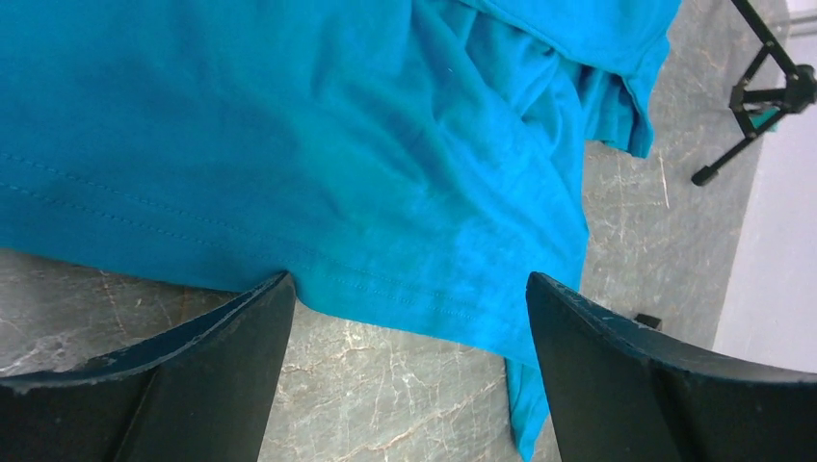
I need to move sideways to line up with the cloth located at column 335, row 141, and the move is 1.0 inches to the left.
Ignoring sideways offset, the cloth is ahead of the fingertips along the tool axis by 1.6 inches.
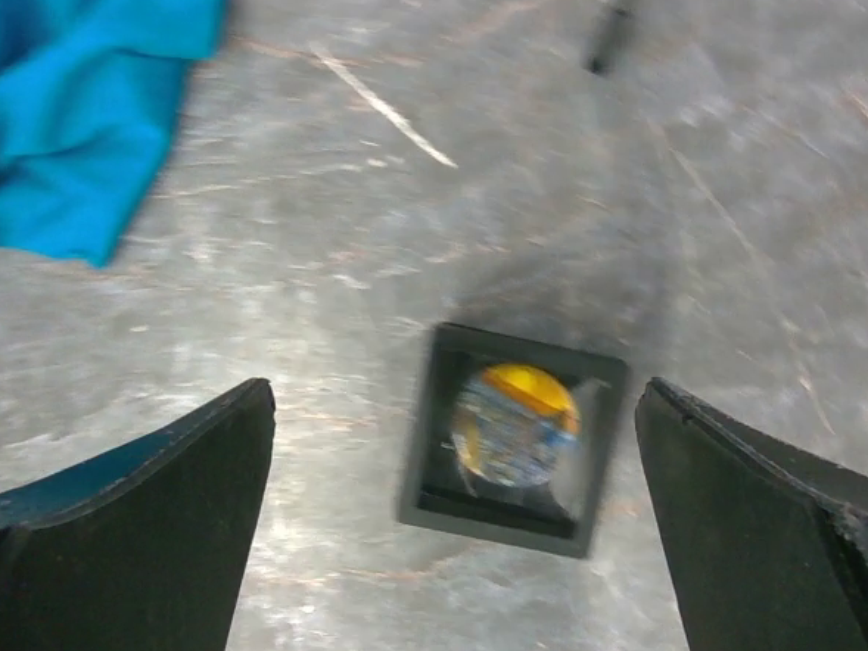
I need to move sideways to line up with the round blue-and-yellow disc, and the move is 0.8 inches to the right.
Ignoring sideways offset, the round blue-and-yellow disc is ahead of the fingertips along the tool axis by 1.3 inches.
